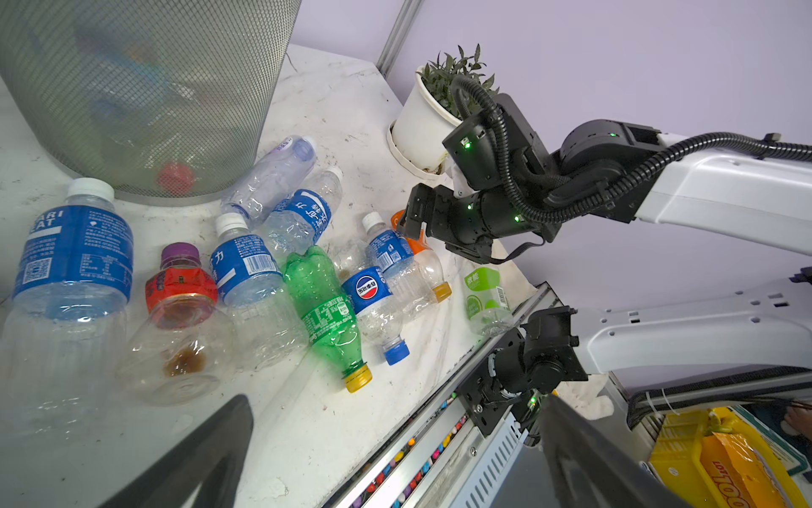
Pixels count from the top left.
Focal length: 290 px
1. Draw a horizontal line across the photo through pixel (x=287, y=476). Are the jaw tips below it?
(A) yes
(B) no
B
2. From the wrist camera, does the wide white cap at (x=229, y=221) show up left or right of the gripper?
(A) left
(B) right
A
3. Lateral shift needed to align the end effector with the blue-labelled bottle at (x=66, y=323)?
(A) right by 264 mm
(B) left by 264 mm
B
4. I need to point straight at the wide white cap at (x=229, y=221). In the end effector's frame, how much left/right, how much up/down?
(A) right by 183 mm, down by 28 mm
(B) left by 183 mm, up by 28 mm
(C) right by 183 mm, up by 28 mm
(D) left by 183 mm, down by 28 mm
D
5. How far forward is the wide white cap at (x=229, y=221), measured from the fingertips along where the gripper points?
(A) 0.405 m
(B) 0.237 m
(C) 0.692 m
B
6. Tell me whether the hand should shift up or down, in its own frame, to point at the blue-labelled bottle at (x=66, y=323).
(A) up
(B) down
B
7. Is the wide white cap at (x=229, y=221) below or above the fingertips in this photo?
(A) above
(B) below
A
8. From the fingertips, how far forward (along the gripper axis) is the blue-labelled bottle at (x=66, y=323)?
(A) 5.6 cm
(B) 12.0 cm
B
